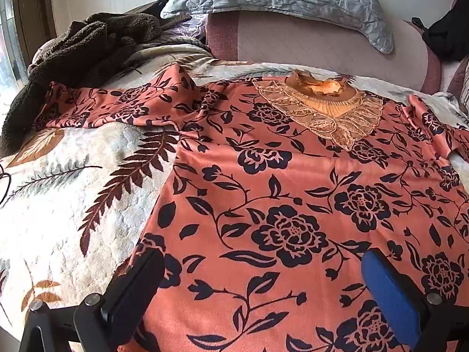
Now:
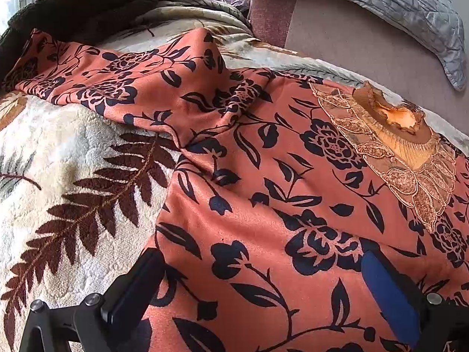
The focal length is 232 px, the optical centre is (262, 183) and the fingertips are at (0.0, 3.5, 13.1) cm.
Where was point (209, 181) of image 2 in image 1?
[196, 140]
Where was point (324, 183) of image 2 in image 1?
[262, 134]
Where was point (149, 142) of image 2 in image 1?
[161, 134]
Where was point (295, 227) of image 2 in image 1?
[240, 149]
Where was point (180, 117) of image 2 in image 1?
[176, 117]
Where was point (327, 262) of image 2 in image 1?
[262, 165]
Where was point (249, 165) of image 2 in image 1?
[216, 132]
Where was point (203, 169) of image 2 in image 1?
[192, 137]
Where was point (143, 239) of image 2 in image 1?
[167, 175]
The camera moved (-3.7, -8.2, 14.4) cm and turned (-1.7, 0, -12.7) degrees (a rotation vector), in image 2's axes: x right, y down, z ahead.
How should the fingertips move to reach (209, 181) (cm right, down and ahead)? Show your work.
Same point in image 1: (196, 140)
Lens distortion: small
Corrected for the turn = (196, 140) rotated by (1.7, 0, 12.7) degrees = (207, 119)
Disparity in y = 119 - 181 = -62 px
Pixels from centre = 119 - 183 = -64 px
Depth = (focal length × move down - pixels from centre × move ahead) / disparity = (232 × (-8.2) - (-64) × 14.4) / (-62) = (-1902.4 - (-921.6)) / (-62) = -980.8 / (-62) = 15.8 cm
Right of the camera = (x - centre x) × depth / focal length = (209 - 262) × 15.8 / 232 = -3.6 cm
Down from the camera = (y - centre y) × depth / focal length = (181 - 183) × 15.8 / 232 = -0.1 cm
From the fingertips = (right, down, depth) - fingertips = (-3.6, -0.1, 15.8) - (0.0, 3.5, 13.1) = (-3.6, -3.6, 2.7) cm
Would closing now pinch that exact spot? no
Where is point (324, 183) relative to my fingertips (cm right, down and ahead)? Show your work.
Same point in image 1: (262, 134)
Lens distortion: small
Corrected for the turn = (262, 134) rotated by (1.7, 0, 12.7) degrees = (274, 128)
Disparity in y = 128 - 183 = -55 px
Pixels from centre = 128 - 183 = -55 px
Depth = (focal length × move down - pixels from centre × move ahead) / disparity = (232 × (-8.2) - (-55) × 14.4) / (-55) = (-1902.4 - (-792)) / (-55) = -1110.4 / (-55) = 20.2 cm
Right of the camera ≈ 5.6 cm
Down from the camera ≈ 0.0 cm
From the fingertips = (right, down, depth) - fingertips = (5.6, 0.0, 20.2) - (0.0, 3.5, 13.1) = (5.6, -3.5, 7.1) cm
Would closing now pinch that exact spot? no
